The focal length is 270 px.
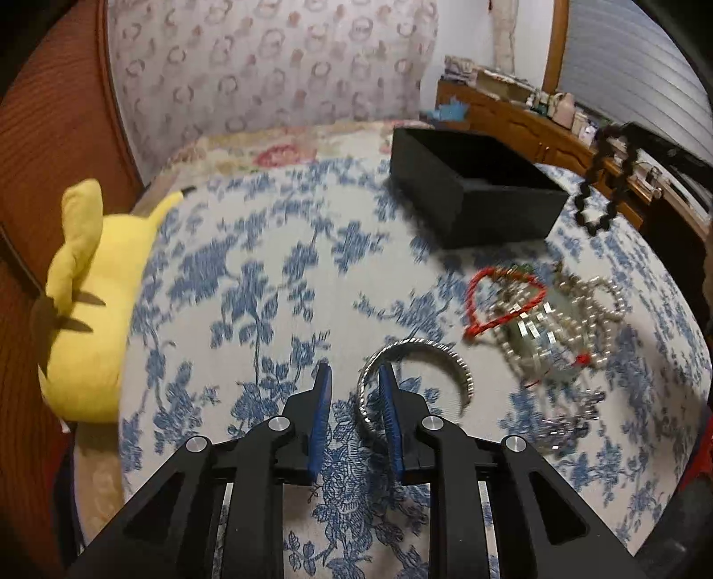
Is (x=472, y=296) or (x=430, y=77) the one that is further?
(x=430, y=77)

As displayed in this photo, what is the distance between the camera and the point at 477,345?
153 millimetres

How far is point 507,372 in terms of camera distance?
0.14 metres

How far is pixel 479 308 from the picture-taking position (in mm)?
169

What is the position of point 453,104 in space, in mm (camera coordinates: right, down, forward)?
(681, -1398, 1465)

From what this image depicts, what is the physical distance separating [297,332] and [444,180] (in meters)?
0.14

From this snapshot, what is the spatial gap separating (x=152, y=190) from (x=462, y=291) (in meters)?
1.09

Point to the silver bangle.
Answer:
(415, 379)

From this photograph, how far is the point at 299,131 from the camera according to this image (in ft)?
3.66

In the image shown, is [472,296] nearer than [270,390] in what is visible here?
No

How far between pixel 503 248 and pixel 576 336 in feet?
0.32

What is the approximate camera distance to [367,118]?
178.8 centimetres

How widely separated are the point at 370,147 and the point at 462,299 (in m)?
1.05

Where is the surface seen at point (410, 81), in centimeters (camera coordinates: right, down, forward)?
(41.4, -171.4, 157.2)

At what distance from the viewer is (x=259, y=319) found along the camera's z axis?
16.0cm

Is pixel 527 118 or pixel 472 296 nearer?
pixel 472 296

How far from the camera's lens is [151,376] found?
5.17 inches

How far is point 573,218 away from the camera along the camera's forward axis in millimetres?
258

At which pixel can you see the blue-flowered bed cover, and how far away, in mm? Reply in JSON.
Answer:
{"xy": [250, 285], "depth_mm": 175}
